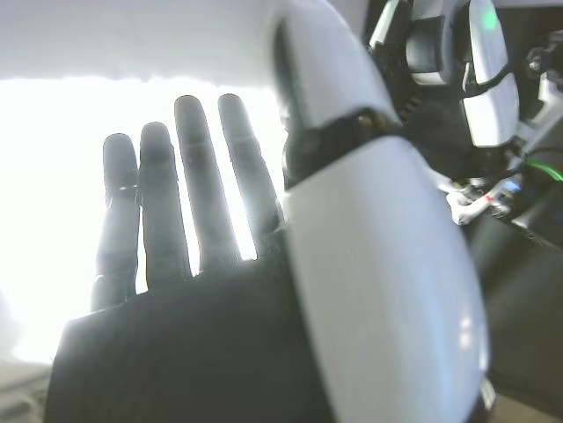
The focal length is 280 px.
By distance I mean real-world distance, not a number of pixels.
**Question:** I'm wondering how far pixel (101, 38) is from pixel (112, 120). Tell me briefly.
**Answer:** Best guess: 9.0 cm.

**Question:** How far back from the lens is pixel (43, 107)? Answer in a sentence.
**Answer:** I'd estimate 30.3 cm.

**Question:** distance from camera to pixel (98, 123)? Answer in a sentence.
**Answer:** Pixel (98, 123) sits about 33.8 cm away.

